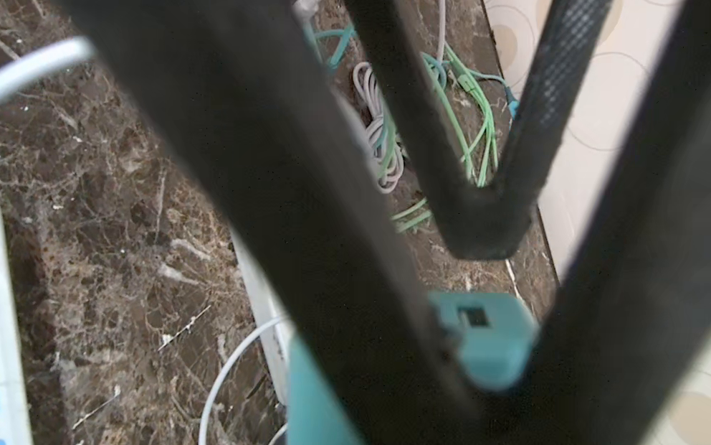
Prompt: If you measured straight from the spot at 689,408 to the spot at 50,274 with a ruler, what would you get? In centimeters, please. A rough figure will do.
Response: 58 centimeters

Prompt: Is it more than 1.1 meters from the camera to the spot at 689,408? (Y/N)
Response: N

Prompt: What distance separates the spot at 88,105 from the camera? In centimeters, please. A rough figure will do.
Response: 29 centimeters

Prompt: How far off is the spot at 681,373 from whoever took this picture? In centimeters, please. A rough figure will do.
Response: 4 centimeters

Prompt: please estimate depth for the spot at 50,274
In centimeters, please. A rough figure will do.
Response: 27 centimeters

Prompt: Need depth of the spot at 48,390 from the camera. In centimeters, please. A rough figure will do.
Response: 26 centimeters

